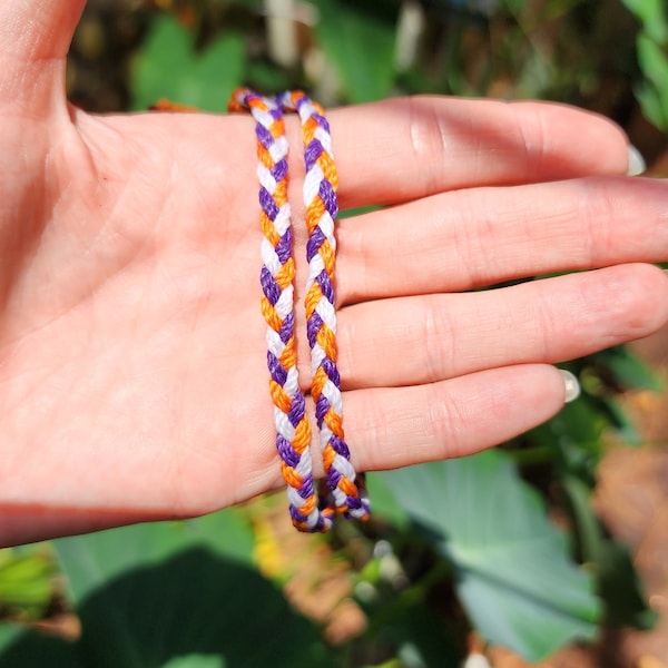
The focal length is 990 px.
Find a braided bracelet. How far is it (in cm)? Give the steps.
Pixel: (316, 310)
Endpoints: (283, 96), (323, 530)
Size in pixels = √((323 − 283)² + (530 − 96)²) = 436 px
Actual size ≈ 9.2 cm
Depth = focal length × actual size / size in pixels = 990 × 9.2 / 436 = 20.9 cm
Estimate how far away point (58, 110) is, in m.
0.20
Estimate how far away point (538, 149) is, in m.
0.22
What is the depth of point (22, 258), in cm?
20.0
